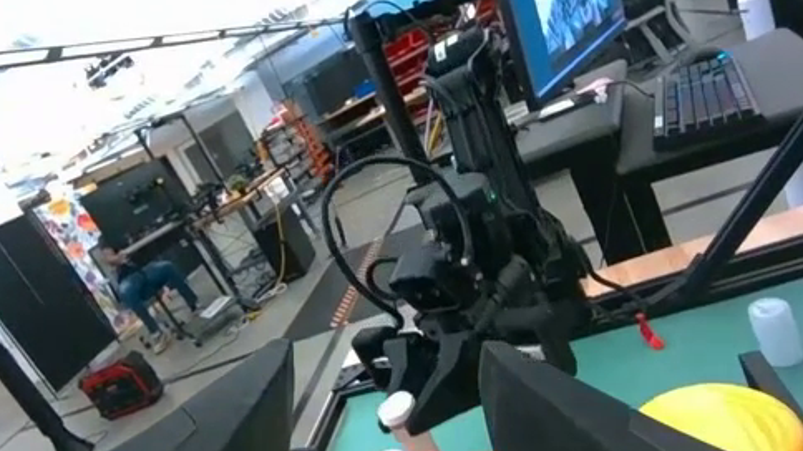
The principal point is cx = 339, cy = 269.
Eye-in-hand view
1. Output the position of the yellow-lidded jar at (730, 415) minus the position of the fingertips, along camera axes x forward, y left, z up, in millimetres.
(54, -110, -26)
2. Identify the small pink-capped medicine bottle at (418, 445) and give its position relative to the camera as x, y, z in millimetres, using the axes x forward, y left, z up.
(383, -56, -126)
